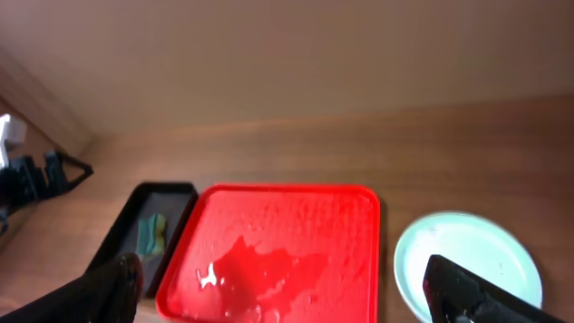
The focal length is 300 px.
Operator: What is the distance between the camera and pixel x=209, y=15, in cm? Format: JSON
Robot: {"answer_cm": 61}
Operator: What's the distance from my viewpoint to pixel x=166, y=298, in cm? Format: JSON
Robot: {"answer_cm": 56}
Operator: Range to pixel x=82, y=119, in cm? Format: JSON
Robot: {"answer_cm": 99}
